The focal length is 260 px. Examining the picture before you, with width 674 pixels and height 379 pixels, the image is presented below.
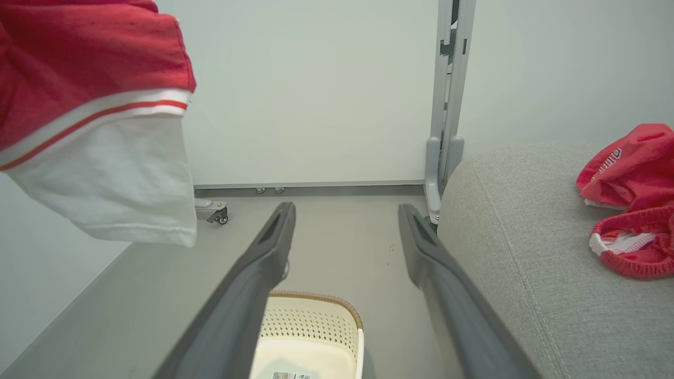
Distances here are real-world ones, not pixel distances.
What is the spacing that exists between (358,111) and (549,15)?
1.670 ft

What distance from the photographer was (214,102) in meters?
0.851

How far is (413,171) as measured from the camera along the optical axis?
0.882 meters

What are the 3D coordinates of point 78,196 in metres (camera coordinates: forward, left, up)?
(0.176, 0.182, -0.006)

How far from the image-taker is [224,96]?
0.835m

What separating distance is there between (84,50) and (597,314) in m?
0.436

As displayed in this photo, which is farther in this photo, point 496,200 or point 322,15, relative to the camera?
point 322,15

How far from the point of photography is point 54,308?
0.621 m

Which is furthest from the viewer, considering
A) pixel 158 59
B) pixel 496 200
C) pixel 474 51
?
pixel 474 51

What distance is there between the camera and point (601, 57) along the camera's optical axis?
602 millimetres

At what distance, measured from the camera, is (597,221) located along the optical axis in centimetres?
29.6

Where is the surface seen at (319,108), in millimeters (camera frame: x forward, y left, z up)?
(806, 51, 248)

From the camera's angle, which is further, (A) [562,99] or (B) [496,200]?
(A) [562,99]

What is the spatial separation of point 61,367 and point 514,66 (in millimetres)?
1396

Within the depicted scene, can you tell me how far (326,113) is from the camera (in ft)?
2.669

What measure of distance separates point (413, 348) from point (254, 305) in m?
0.593

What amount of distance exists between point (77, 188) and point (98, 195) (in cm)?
1.3

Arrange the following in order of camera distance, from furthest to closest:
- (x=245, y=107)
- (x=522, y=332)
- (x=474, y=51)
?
(x=245, y=107) > (x=474, y=51) > (x=522, y=332)

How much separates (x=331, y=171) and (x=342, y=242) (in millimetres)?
263

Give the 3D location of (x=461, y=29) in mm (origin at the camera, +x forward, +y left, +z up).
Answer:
(628, -308, 394)

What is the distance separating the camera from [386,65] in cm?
70.6

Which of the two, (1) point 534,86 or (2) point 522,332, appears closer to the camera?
(2) point 522,332

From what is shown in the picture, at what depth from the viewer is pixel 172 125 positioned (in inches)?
6.51
